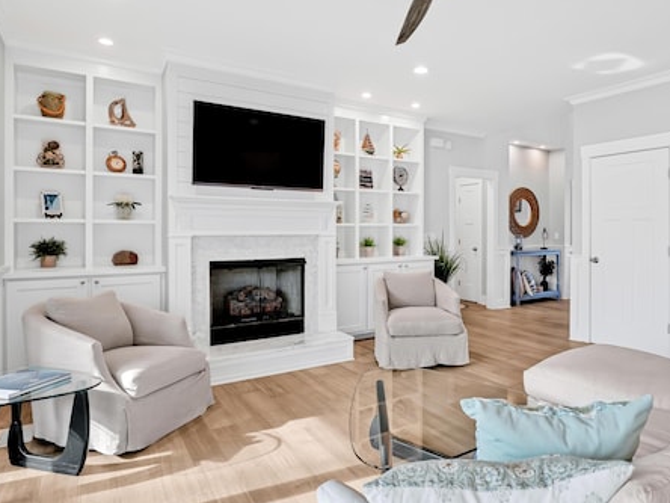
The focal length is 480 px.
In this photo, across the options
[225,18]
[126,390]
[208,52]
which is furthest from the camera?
[208,52]

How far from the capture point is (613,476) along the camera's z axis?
0.74 meters

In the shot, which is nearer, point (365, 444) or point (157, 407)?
point (365, 444)

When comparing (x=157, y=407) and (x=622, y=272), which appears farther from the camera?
(x=622, y=272)

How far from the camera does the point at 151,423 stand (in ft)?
9.13

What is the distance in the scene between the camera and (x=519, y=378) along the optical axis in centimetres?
372

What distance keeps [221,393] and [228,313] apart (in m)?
0.90

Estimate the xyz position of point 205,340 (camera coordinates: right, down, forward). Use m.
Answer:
(-1.06, 0.74, 4.18)

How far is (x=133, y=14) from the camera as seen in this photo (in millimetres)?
3202

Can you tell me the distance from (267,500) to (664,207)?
3998 mm

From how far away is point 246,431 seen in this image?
2.95 metres

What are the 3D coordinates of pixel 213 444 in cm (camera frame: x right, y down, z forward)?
(-66, 107, 278)

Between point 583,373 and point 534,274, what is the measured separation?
608 centimetres

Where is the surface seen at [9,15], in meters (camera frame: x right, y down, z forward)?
(-2.13, -1.57, 3.37)

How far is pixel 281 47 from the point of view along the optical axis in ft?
12.0

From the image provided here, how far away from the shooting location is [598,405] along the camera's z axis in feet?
3.37

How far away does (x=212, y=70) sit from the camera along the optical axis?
160 inches

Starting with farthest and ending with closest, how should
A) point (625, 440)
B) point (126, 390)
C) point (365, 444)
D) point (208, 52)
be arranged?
point (208, 52)
point (126, 390)
point (365, 444)
point (625, 440)

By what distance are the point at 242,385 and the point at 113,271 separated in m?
1.38

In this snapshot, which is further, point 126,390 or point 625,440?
point 126,390

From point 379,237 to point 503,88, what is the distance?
7.32ft

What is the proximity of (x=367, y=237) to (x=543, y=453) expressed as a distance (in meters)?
4.71

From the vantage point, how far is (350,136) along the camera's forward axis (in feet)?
17.9
